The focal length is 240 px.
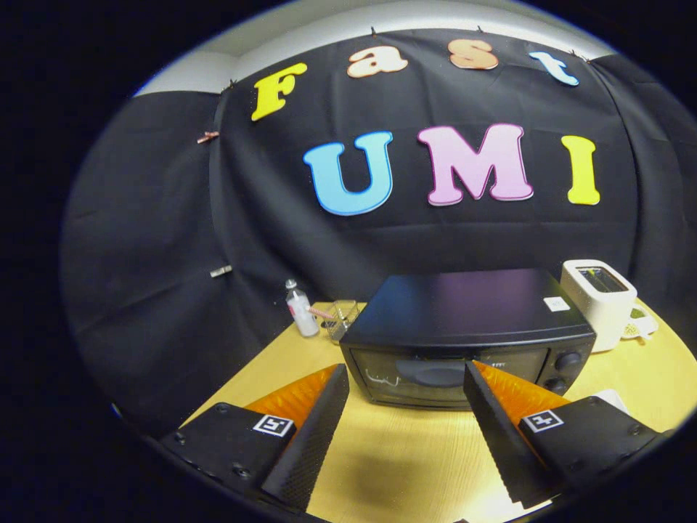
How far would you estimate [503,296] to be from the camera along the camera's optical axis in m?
0.29

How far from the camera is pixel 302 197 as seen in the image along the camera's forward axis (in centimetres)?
89.5

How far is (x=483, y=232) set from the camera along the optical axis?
0.70 meters

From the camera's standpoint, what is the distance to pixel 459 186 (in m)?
0.69

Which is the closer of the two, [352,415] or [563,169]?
[352,415]

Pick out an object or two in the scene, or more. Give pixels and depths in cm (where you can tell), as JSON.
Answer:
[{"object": "worktop", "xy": [402, 450]}, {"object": "white toaster", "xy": [598, 301], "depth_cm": 25.1}, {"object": "oven", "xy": [467, 338], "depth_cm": 22.7}]

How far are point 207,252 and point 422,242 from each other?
2.948 ft

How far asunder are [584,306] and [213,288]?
1231mm

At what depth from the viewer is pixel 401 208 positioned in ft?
2.57

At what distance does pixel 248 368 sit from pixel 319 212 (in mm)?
658

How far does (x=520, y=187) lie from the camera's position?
613 mm

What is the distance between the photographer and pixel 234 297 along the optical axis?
3.317 ft

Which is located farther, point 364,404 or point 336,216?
point 336,216

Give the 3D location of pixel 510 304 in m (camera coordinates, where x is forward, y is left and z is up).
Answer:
(0.261, -0.216, -0.067)

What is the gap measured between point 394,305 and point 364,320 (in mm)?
56

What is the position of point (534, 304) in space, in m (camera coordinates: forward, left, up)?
(0.243, -0.246, -0.066)

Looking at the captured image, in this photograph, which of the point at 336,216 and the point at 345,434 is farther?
the point at 336,216

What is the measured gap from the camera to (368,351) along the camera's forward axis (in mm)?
274
